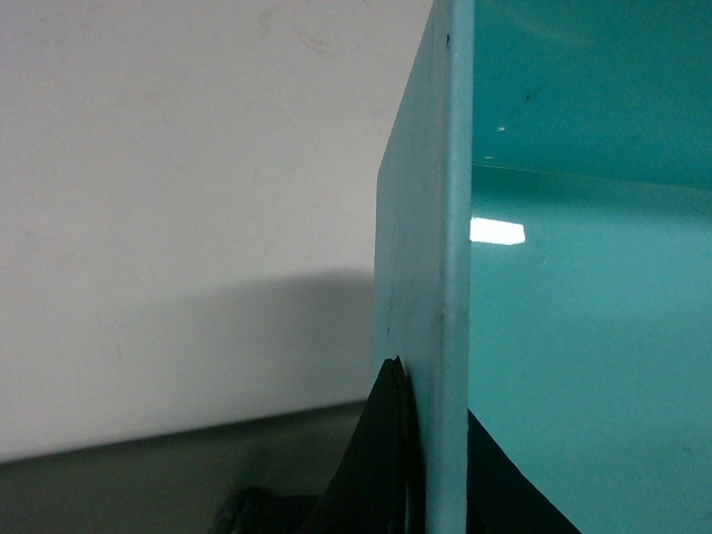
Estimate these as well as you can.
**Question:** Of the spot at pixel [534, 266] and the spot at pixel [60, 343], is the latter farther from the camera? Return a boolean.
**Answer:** True

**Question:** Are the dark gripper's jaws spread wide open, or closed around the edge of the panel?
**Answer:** Closed around the edge

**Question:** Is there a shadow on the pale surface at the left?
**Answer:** Yes, there is

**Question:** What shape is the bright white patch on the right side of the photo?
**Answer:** Roughly a rectangle

